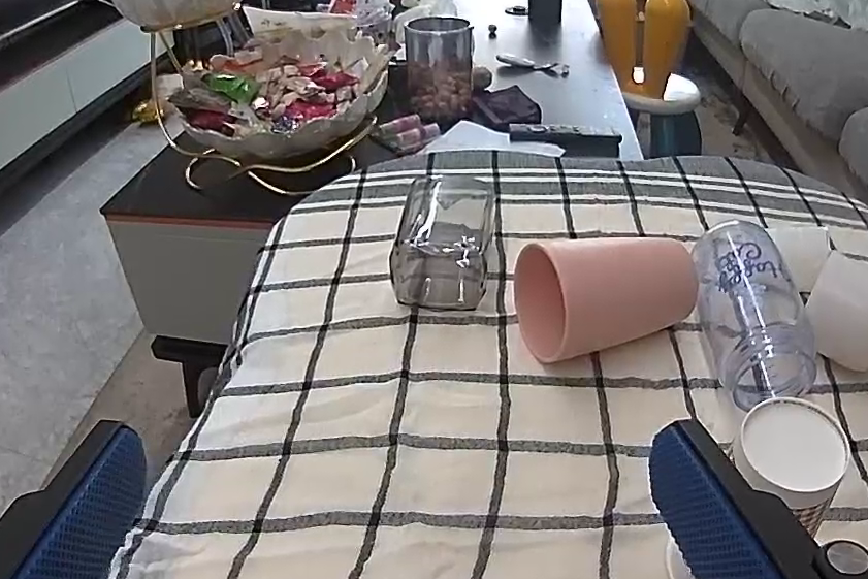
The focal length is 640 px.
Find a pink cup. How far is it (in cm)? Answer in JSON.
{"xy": [585, 295], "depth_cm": 35.2}
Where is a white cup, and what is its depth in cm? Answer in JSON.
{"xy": [855, 304], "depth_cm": 32.9}
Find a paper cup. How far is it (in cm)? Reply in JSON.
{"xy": [792, 449], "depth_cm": 20.9}
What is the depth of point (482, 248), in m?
0.415
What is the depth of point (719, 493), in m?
0.080
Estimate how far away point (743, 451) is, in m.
0.215
